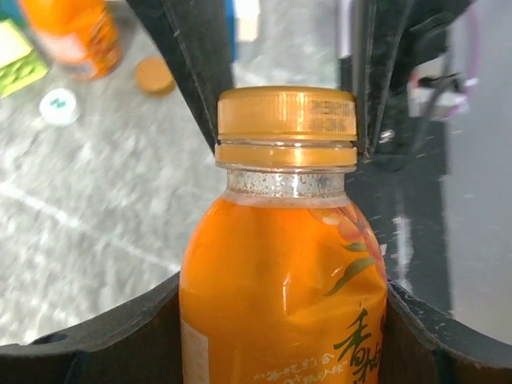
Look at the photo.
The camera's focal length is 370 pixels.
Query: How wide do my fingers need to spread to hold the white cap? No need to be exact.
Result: about 0.03 metres
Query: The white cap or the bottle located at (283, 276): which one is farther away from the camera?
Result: the white cap
